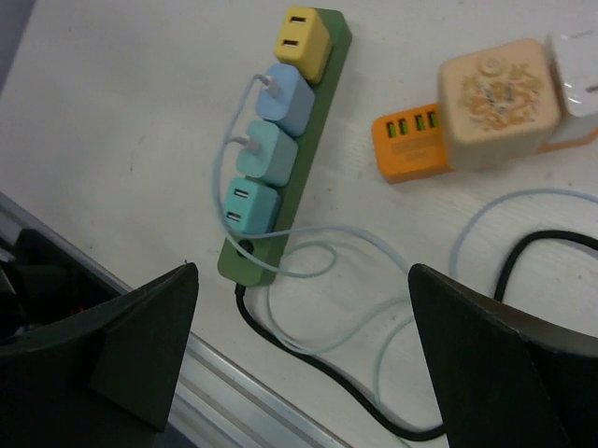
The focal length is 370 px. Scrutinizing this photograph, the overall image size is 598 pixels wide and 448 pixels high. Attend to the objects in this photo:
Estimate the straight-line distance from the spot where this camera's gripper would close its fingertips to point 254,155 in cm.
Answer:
14.8

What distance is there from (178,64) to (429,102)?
269mm

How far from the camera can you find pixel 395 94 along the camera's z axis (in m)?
0.316

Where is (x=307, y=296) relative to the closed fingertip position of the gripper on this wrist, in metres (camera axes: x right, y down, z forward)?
(0.003, 0.042, 0.181)

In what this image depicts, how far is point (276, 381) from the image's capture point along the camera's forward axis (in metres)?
0.335

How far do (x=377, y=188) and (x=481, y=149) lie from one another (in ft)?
0.352

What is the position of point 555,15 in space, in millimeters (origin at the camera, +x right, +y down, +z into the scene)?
(191, -165, 278)

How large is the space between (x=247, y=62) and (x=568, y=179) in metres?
0.303

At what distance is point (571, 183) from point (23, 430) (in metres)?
0.326

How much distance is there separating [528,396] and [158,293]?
0.322 feet

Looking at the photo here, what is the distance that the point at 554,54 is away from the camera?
201 mm

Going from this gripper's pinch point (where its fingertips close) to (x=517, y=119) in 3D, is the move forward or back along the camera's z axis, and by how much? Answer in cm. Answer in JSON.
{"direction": "forward", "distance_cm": 5.1}

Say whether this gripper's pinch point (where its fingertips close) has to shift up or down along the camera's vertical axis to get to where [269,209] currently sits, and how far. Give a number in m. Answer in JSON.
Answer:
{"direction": "up", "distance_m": 0.034}

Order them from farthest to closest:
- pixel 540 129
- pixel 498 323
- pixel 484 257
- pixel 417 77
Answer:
pixel 417 77, pixel 484 257, pixel 540 129, pixel 498 323

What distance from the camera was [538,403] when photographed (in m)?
0.068

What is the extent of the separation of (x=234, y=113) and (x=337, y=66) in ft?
0.375

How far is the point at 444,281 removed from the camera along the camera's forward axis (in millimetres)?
121

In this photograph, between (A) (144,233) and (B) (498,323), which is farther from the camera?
(A) (144,233)

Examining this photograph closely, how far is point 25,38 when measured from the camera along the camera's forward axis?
0.490 m

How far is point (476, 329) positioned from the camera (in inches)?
3.63

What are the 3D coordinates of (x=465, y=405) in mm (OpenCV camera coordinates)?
(43, 48, 98)

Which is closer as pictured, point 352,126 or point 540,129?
point 540,129

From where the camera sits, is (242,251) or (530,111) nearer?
(530,111)

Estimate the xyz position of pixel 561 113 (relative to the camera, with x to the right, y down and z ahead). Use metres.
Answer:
(0.144, -0.066, 0.205)

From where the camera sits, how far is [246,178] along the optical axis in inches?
11.42

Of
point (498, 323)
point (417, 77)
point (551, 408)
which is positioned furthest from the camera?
point (417, 77)

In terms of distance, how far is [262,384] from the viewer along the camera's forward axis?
0.341 m
